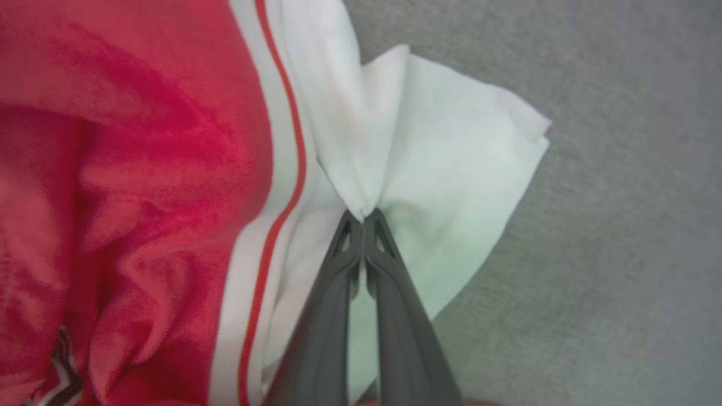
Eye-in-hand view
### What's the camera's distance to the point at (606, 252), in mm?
97

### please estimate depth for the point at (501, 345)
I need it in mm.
104

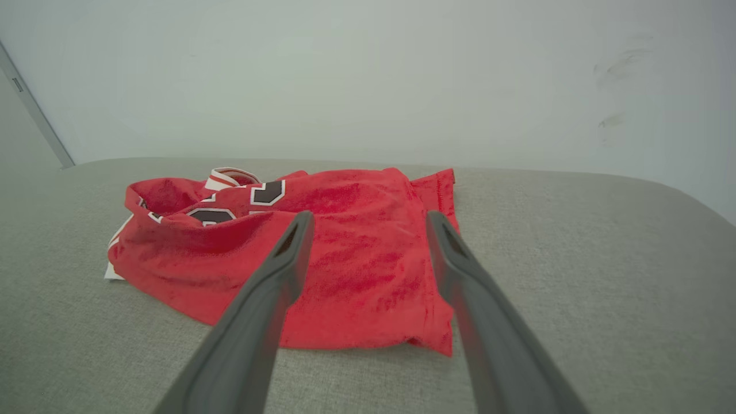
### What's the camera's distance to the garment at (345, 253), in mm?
216

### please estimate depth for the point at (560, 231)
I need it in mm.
280

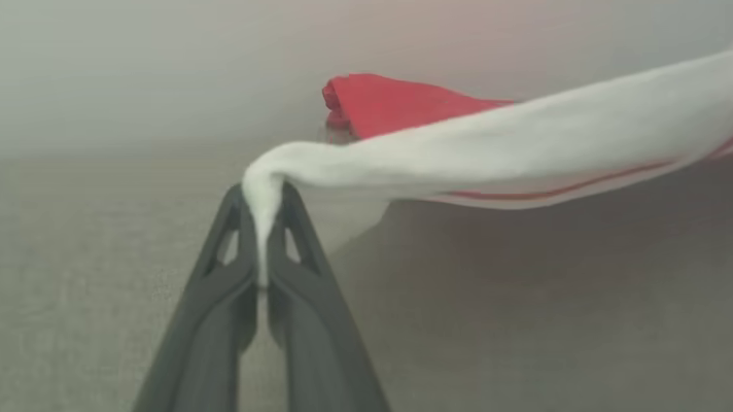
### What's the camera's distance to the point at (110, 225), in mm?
266

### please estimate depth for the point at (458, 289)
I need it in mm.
247

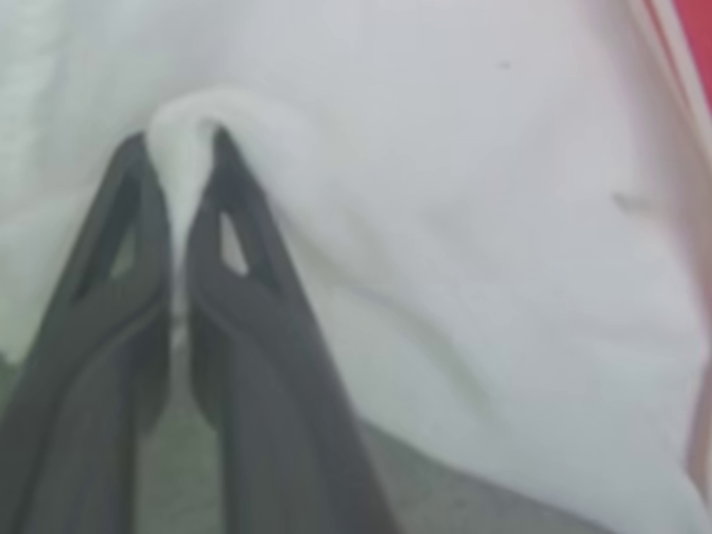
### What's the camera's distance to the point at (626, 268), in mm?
138

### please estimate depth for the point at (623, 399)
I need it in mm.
138

